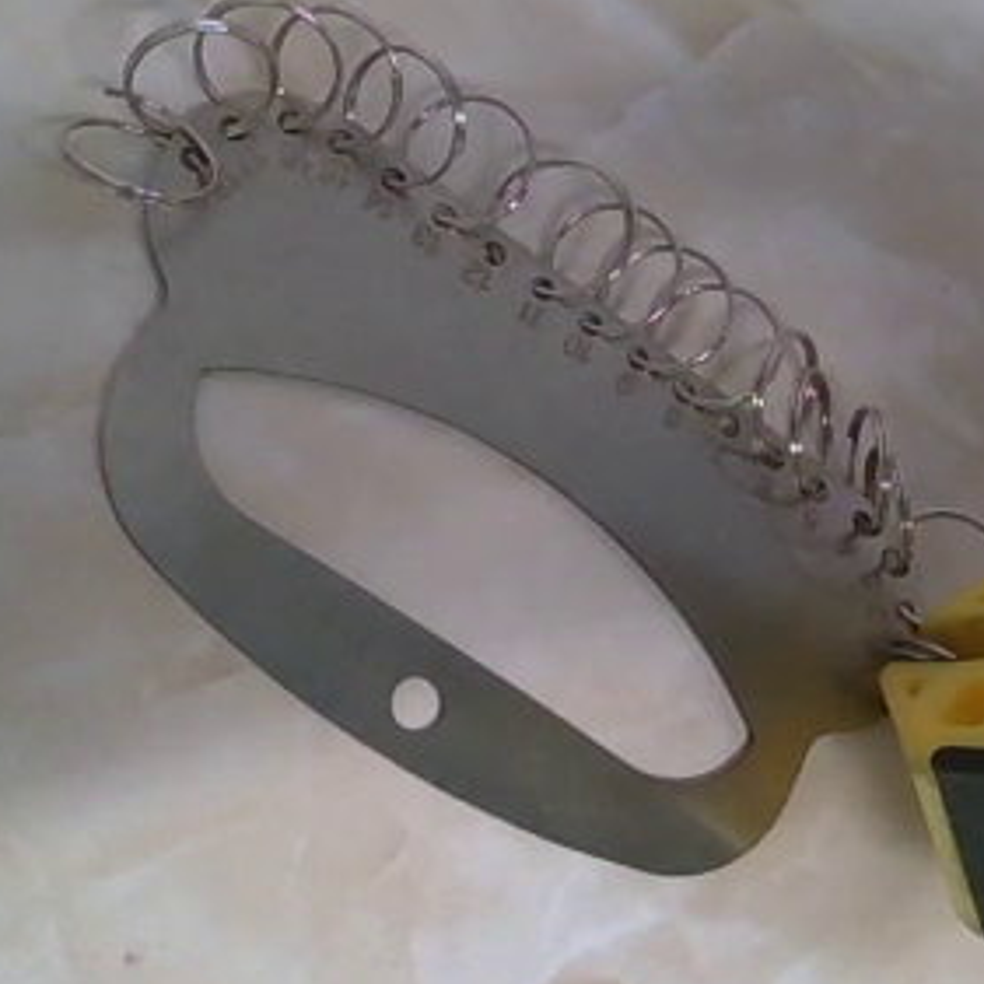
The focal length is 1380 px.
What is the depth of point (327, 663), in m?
0.199
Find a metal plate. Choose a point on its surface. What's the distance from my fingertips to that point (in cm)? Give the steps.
Where the fingertips would meet: pixel (524, 951), depth ≈ 9.4 cm
Metal plate: pixel (320, 278), depth ≈ 21.6 cm
Forward = object depth - fingertip depth = 21.6 - 9.4 = 12.2 cm
Right of the fingertips ≈ -3.1 cm
Down from the fingertips ≈ -6.1 cm
Total distance = √(forward² + right² + down²) = √(12.2² + (-3.1)² + (-6.1)²) = 14.0 cm
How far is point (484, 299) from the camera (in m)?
0.228
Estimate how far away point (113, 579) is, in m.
0.189
